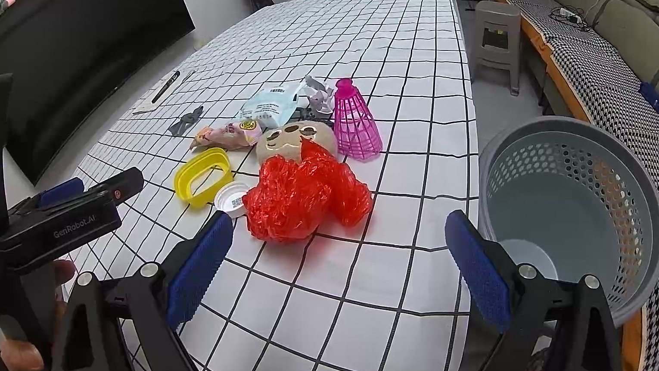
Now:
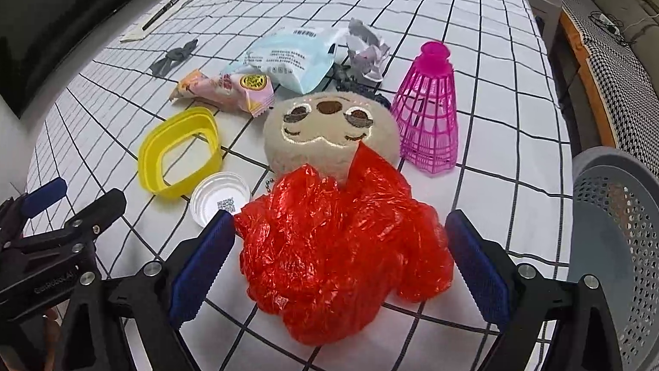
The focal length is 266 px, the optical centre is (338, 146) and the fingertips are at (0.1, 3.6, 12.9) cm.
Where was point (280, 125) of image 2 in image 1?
[265, 143]
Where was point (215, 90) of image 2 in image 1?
[223, 135]
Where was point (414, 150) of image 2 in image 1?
[349, 147]
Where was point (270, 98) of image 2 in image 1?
[259, 134]
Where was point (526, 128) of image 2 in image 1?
[439, 119]
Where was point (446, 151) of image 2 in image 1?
[368, 143]
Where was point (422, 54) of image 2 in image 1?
[339, 88]
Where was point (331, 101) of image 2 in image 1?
[293, 126]
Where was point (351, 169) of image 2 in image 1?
[301, 152]
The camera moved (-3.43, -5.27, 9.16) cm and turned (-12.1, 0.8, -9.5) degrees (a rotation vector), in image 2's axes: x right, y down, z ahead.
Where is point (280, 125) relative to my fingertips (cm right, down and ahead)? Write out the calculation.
Same point in image 1: (265, 143)
Lens distortion: small
Corrected for the turn = (265, 143) rotated by (12.1, -0.8, 9.5) degrees = (265, 73)
Shift in y = 73 - 125 = -52 px
Pixels from centre = 73 - 146 = -73 px
Depth = (focal length * move down - pixels from centre * move ahead) / shift = (266 * (-5.27) - (-73) * 9.16) / (-52) = (-1401.82 - (-668.68)) / (-52) = -733.14 / (-52) = 14.1 cm
Right of the camera = (x - centre x) * depth / focal length = (280 - 338) * 14.1 / 266 = -3.1 cm
Down from the camera = (y - centre y) * depth / focal length = (125 - 146) * 14.1 / 266 = -1.1 cm
From the fingertips = (right, down, depth) - fingertips = (-3.1, -1.1, 14.1) - (0.1, 3.6, 12.9) = (-3.2, -4.7, 1.2) cm
Between the fingers? no
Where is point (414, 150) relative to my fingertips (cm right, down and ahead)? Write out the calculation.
Same point in image 1: (349, 147)
Lens distortion: small
Corrected for the turn = (349, 147) rotated by (12.1, -0.8, 9.5) degrees = (350, 92)
Shift in x = 350 - 414 = -64 px
Pixels from centre = 350 - 338 = 12 px
Depth = (focal length * move right - pixels from centre * move ahead) / shift = (266 * (-3.43) - 12 * 9.16) / (-64) = (-912.38 - 109.92) / (-64) = -1022.3 / (-64) = 16.0 cm
Right of the camera ≈ 4.7 cm
Down from the camera ≈ 0.2 cm
From the fingertips = (right, down, depth) - fingertips = (4.7, 0.2, 16.0) - (0.1, 3.6, 12.9) = (4.6, -3.4, 3.1) cm
Between the fingers? no
